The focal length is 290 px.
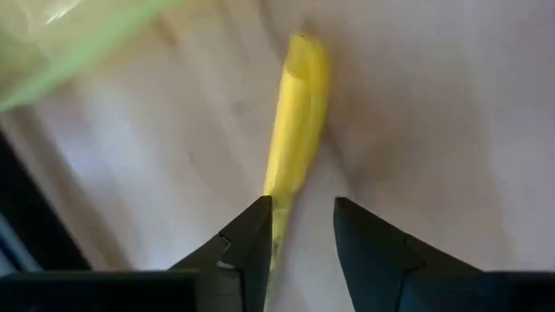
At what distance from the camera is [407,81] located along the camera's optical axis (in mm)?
97

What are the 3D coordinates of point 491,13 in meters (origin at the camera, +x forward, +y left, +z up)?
(0.088, -0.064, 0.043)

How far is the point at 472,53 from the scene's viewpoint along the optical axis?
9.2cm

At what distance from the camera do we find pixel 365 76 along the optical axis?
9.8 centimetres

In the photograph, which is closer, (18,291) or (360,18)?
(18,291)

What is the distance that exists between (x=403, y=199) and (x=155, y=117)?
100mm

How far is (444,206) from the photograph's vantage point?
4.27 inches

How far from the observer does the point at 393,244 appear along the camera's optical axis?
0.069m

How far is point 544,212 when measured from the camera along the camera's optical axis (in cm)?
10.4

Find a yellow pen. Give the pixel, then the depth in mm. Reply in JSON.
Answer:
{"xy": [297, 111], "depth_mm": 96}

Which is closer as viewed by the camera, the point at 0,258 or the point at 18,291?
the point at 18,291

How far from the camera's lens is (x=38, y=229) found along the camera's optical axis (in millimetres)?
131

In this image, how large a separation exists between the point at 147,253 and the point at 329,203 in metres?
0.088

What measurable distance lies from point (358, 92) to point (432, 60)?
2.5 centimetres

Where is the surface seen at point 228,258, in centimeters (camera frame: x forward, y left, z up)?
(6.1, 1.0, -2.2)

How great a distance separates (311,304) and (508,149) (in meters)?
0.100

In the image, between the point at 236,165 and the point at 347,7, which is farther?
the point at 236,165

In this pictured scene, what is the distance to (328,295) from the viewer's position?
12.9cm
